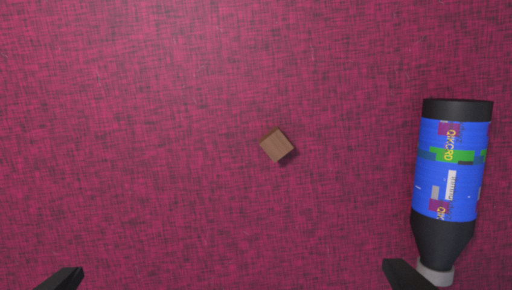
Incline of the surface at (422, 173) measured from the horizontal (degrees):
76
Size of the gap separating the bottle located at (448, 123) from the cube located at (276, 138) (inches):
4.2
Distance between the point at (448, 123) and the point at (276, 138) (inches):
5.3
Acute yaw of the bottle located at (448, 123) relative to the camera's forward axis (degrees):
0
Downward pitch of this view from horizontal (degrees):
79
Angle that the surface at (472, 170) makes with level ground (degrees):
11
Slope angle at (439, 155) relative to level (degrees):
46
